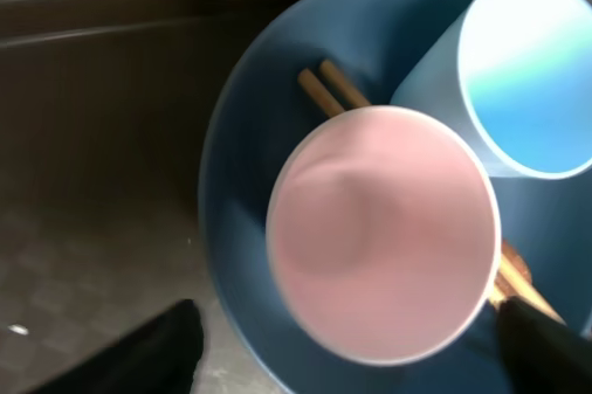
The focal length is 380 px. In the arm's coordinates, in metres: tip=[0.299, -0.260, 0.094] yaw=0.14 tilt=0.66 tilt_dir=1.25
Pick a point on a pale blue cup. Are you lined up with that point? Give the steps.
Pale blue cup: pixel (514, 78)
Going straight down, the gripper lands at: (322, 303)
Error right in the image ≈ 0.101 m
Error up in the image ≈ 0.096 m
Image right, in the arm's axes = (cos(yaw), sin(yaw)) = (cos(0.14), sin(0.14)) = (0.990, 0.140)
Image up, in the arm's axes = (-sin(yaw), cos(yaw)) = (-0.140, 0.990)
Move = error right × image right + error up × image up = 0.101 × (0.990, 0.140) + 0.096 × (-0.140, 0.990) = (0.087, 0.109) m
New position = tip + move = (0.299, -0.260) + (0.087, 0.109) = (0.386, -0.151) m
Length of the move = √(0.087² + 0.109²) = 0.139 m
Lined up (within 0.02 m)? 0.139 ≥ 0.02, so no
